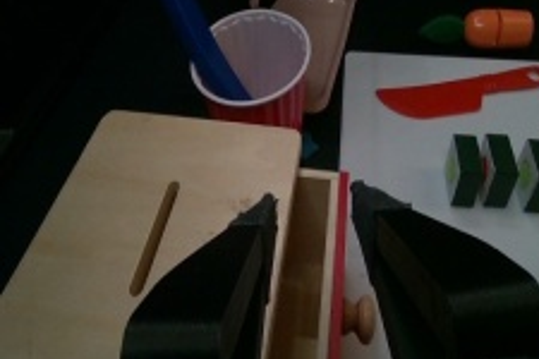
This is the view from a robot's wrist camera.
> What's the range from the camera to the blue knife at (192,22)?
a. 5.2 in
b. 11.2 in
b. 11.2 in
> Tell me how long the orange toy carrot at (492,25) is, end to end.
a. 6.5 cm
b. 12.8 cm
b. 12.8 cm
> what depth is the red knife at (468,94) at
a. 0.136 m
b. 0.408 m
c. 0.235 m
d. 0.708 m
b. 0.408 m
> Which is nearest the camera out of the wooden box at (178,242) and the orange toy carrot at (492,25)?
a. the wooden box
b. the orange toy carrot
a. the wooden box
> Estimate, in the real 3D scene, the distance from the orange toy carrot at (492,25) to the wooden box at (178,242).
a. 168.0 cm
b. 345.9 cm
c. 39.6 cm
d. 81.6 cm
c. 39.6 cm
